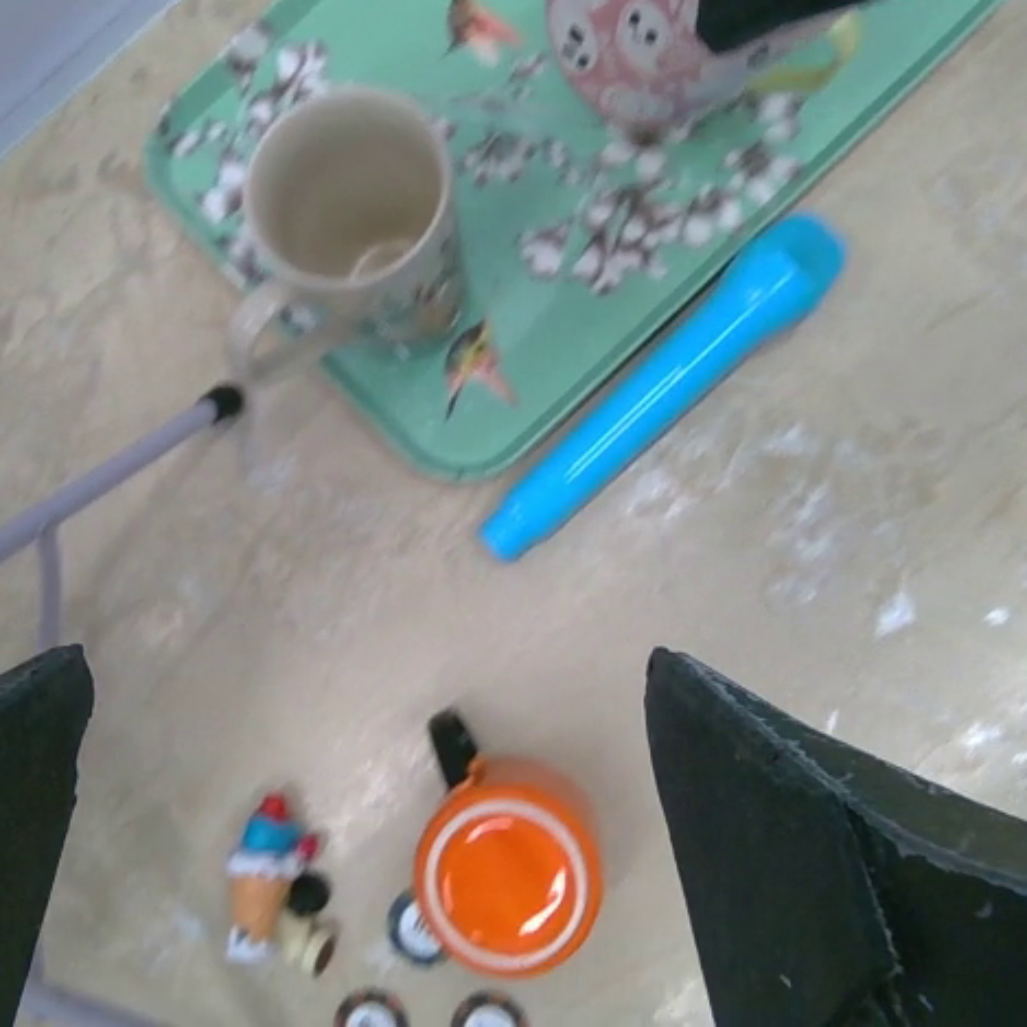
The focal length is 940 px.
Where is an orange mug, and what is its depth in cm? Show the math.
Pixel: (509, 861)
Edges: (421, 838), (598, 858)
Size in the image = sqrt((598 - 421)^2 + (858 - 838)^2) = 178 px
True size ≈ 7.6 cm
Distance from the camera = focal length * true size / size in the image = 940 * 7.6 / 178 = 40.1 cm
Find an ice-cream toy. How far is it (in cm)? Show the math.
Pixel: (277, 922)
Edges: (280, 795), (280, 951)
Size in the image = 951 - 795 = 156 px
True size ≈ 7.9 cm
Distance from the camera = focal length * true size / size in the image = 940 * 7.9 / 156 = 47.6 cm
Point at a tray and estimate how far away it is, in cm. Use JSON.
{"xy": [605, 226], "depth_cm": 52.4}
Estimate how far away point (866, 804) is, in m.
0.083
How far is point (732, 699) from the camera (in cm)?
11.4
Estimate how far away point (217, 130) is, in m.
0.573
